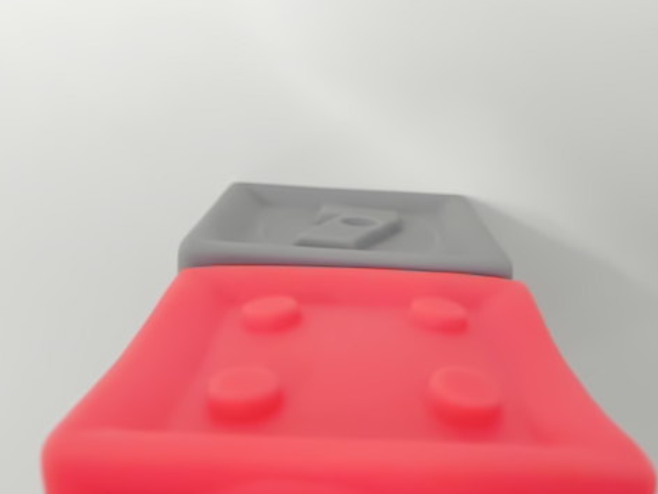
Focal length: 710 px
Depth check: is the spot at pixel (66, 483) in front of the spot at pixel (236, 323) from the camera's point of view? True or false?
true
Tell me the distance from the viewpoint to the spot at pixel (35, 135). Measure in mm.
Close to 163mm.
Looking at this photo, what's the depth of the spot at pixel (110, 390) (mm)?
It's about 71mm away.
